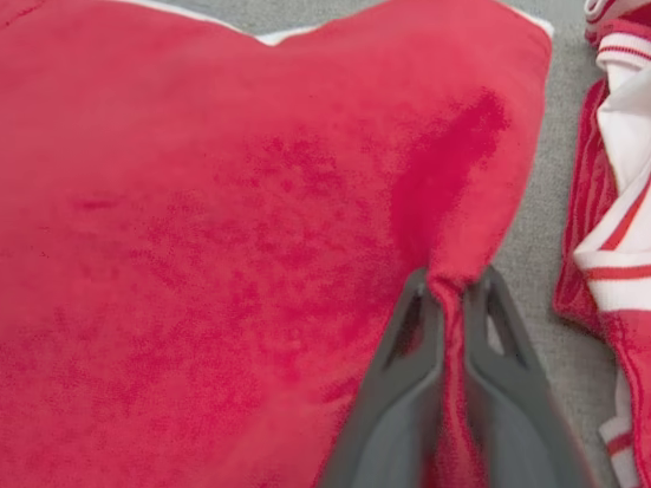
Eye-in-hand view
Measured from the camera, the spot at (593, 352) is 14.7 cm away.
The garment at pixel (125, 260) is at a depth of 13.7 cm.
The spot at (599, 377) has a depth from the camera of 14.3 cm.
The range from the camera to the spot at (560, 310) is 14.6 cm.
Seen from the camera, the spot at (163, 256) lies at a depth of 13.8 cm.
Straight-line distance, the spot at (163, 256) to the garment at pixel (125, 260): 0.8 cm.
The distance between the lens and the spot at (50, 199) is 14.1 cm.
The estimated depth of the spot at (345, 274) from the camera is 13.1 cm.
